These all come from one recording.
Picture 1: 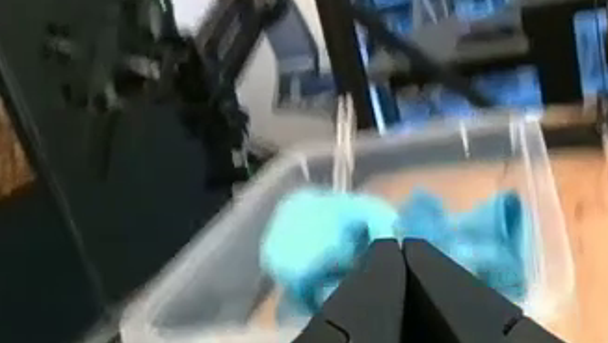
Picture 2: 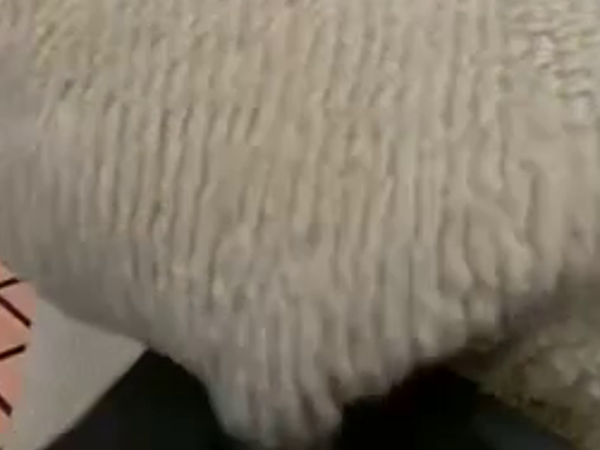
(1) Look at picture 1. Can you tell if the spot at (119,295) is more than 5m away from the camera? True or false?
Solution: False
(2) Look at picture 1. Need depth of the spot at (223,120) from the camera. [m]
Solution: 0.90m
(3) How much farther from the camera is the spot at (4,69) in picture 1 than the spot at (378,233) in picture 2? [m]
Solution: 2.03m
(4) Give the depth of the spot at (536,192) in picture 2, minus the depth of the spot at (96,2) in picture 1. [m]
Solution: -2.33m
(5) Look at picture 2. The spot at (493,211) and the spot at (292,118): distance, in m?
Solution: 0.02m
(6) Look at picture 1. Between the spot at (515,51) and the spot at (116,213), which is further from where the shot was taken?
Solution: The spot at (116,213)
